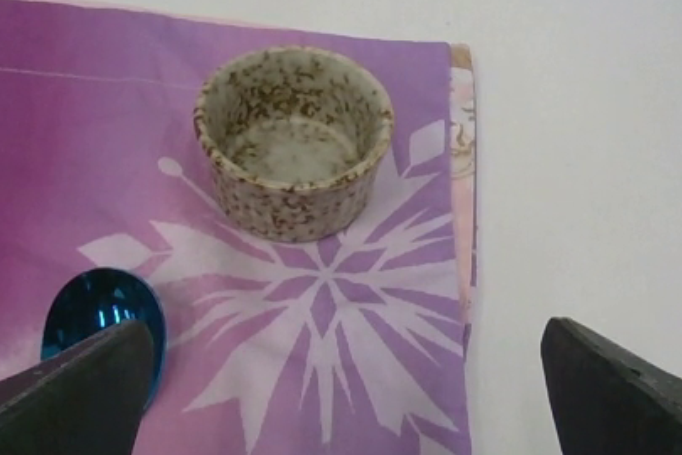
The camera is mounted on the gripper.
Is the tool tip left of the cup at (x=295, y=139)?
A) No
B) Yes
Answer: A
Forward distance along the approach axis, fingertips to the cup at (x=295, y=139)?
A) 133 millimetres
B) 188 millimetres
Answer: A
